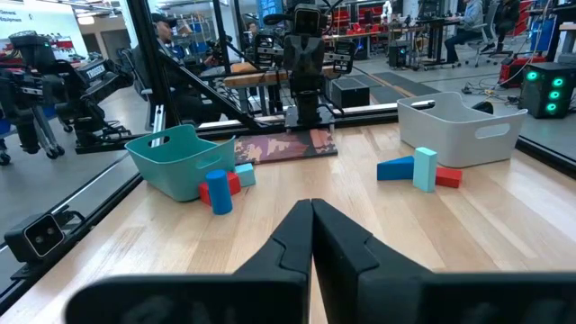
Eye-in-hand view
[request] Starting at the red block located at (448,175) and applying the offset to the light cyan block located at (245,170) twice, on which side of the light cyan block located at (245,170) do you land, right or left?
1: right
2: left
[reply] 2
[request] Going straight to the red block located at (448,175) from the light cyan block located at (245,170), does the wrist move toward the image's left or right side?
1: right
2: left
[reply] 1
